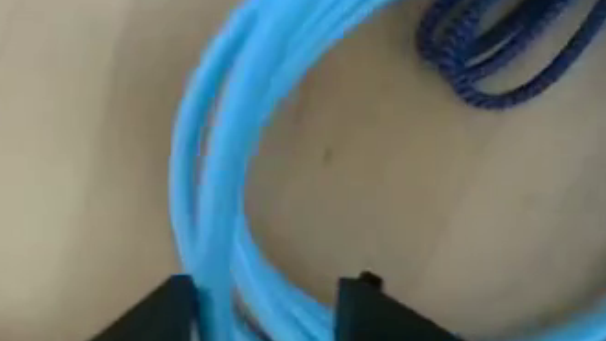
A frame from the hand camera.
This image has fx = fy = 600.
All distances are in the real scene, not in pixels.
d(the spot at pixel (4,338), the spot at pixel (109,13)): 0.099 meters
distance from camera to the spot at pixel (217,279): 0.120 meters
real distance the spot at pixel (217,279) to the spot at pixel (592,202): 0.103 meters
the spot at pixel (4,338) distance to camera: 0.161 meters
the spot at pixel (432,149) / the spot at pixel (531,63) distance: 0.030 meters
